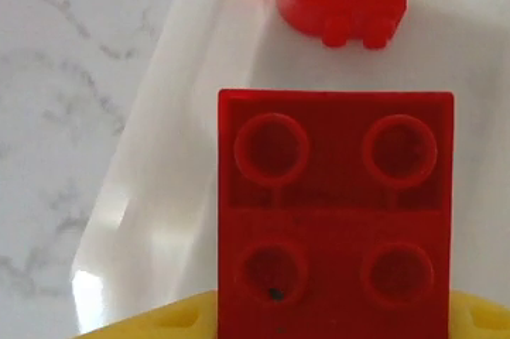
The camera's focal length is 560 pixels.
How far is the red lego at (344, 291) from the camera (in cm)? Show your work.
Real size ≈ 3.0 cm
Opposite edges: (217, 290), (447, 293)
Size in pixels = √((447 − 217)² + (293 − 290)²) = 230 px
Distance = focal length × real size ÷ size in pixels = 560 × 3.0 ÷ 230 = 7.3 cm
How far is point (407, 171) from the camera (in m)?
0.073
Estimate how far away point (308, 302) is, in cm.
7.2
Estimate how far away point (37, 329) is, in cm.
19.9
